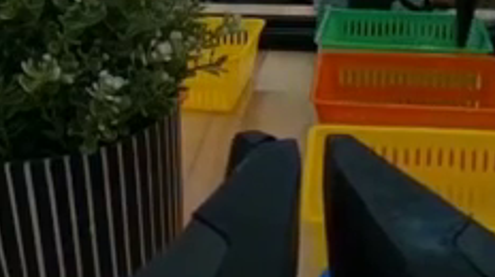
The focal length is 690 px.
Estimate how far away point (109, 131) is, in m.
0.285
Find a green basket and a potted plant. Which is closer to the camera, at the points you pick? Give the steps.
Green basket: pixel (355, 30), depth ≈ 70.0 cm
Potted plant: pixel (33, 41), depth ≈ 27.5 cm
Depths: 27.5 < 70.0
Answer: potted plant
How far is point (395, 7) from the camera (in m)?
0.723
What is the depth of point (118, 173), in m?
0.301
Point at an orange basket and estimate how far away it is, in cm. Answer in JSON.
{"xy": [378, 88], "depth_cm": 58.9}
